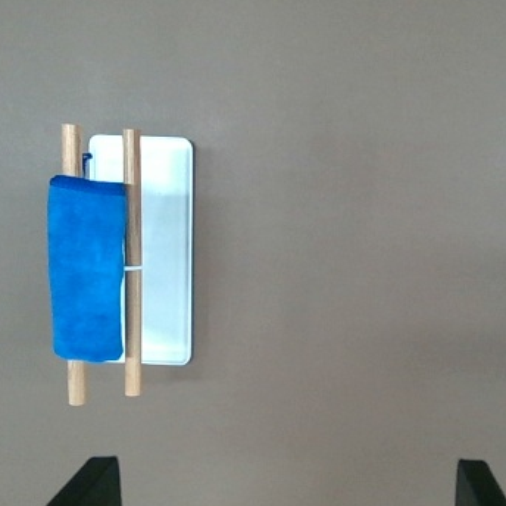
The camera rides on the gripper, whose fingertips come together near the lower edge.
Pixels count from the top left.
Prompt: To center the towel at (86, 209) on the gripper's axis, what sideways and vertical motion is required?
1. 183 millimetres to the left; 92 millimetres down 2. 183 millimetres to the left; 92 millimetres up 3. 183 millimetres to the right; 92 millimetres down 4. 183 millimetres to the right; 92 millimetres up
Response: 2.

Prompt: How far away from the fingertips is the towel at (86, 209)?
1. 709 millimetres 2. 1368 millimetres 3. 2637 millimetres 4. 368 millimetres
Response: 4.

